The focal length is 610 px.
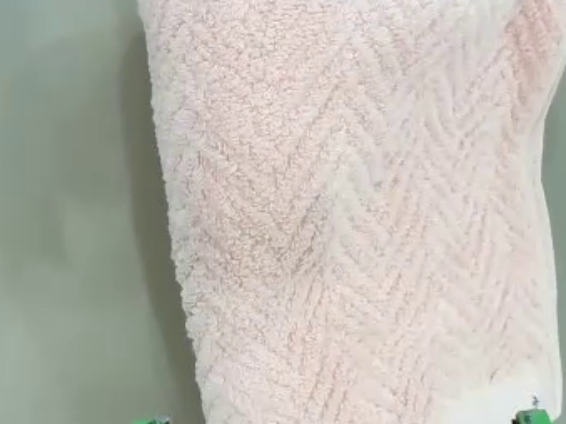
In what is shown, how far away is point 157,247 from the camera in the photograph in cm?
25.3

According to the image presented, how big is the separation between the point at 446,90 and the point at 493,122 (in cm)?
3.3

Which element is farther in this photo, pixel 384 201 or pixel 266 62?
pixel 384 201

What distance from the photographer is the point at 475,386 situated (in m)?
0.265

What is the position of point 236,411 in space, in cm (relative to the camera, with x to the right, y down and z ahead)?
(-1.8, 7.1, 21.0)

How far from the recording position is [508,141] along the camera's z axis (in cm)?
25.5

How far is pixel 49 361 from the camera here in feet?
0.770

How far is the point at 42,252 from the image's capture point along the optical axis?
23.1cm

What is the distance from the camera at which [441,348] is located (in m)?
0.252

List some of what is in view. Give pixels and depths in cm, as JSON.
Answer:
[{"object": "towel", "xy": [363, 227], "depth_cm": 22.3}]

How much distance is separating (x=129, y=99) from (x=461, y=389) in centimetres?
19.4

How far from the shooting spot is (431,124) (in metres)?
0.232

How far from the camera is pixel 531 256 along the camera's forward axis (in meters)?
0.271

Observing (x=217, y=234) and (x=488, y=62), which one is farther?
(x=488, y=62)

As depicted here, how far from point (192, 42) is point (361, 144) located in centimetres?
7.0

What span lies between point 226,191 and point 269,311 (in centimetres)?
4.6

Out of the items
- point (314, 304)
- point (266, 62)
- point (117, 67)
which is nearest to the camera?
point (266, 62)

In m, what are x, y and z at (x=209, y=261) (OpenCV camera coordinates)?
(-0.025, 0.016, 0.204)
